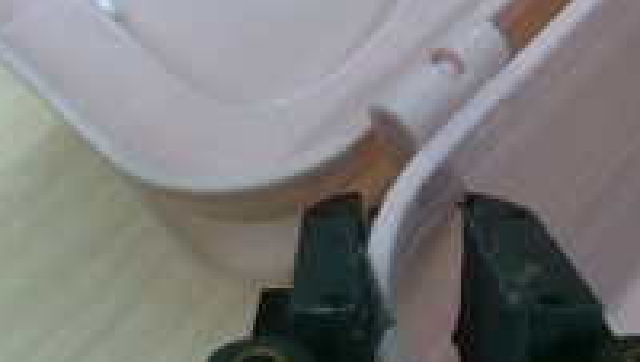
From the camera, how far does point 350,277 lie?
7.9 centimetres

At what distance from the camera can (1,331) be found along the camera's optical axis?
0.715 ft

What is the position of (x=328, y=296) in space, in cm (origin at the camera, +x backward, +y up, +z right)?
(-7.6, -1.3, 0.1)

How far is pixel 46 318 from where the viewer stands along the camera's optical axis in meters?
0.219

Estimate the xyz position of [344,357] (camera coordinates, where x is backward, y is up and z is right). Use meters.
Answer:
(-0.073, -0.019, 0.003)

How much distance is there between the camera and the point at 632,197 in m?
0.214

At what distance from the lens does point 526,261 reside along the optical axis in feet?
0.262

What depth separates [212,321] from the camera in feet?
0.699

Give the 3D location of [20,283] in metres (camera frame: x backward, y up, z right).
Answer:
(-0.225, -0.033, -0.095)

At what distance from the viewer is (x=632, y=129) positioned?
0.711ft

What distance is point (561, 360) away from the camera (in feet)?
0.228

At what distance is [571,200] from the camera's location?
8.24 inches
